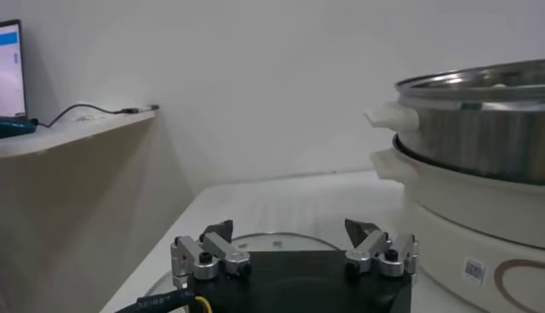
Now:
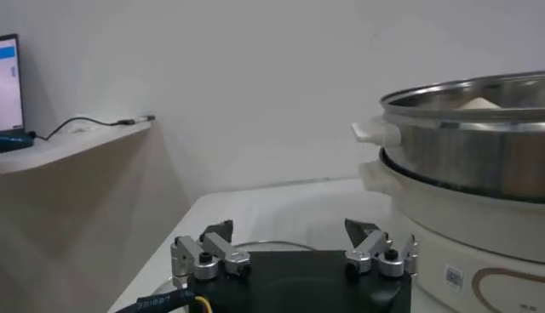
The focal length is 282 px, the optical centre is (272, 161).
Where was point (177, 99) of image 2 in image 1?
[182, 88]
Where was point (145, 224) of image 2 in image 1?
[148, 216]
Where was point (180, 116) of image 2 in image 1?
[185, 105]
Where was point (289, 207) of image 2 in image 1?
[295, 199]
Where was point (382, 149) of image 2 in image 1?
[396, 137]
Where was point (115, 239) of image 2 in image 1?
[117, 230]
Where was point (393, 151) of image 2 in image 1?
[409, 138]
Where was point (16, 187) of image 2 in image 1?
[19, 176]
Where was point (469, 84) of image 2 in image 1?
[489, 72]
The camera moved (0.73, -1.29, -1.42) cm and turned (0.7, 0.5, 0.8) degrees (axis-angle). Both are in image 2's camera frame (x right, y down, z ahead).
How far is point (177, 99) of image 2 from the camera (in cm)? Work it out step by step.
In image 1: (182, 88)
Lens distortion: small
With the camera's turn undone = (182, 88) rotated by (-0.7, -0.5, -0.8) degrees = (179, 93)
Shift in y = 93 - 99 = -6 px, too small to triangulate
Depth by eye ≈ 71.3 cm
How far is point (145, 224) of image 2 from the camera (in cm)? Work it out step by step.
In image 1: (148, 216)
Lens distortion: small
With the camera's turn undone = (148, 216) rotated by (-0.7, -0.5, -0.8) degrees = (146, 222)
Shift in y = 222 - 224 = -2 px, too small to triangulate
Depth by eye ≈ 82.5 cm
